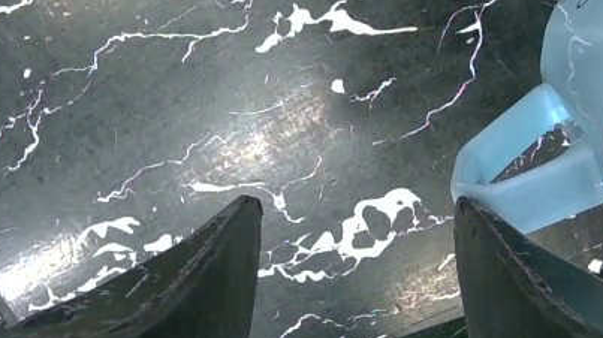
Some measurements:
(1) Could you estimate how far the handle at (x=561, y=187) is from the camera? (Unit: centimeters) Just the number.
Solution: 14.7
(2) lateral offset of the light blue cup at (x=602, y=11) from the gripper fingers? (Unit: centimeters) Just the number. Use signs: + is right.
Solution: 6.2
(3) Where is the handle at (x=561, y=187) left-right relative to the gripper fingers, and how far? (Unit: centimeters) Just the number. Use signs: + is right.
Solution: 5.1
(4) Looking down the gripper's axis, how far ahead of the tips is the light blue cup at (x=602, y=11)? (Unit: centimeters) Just the number.
Solution: 3.9
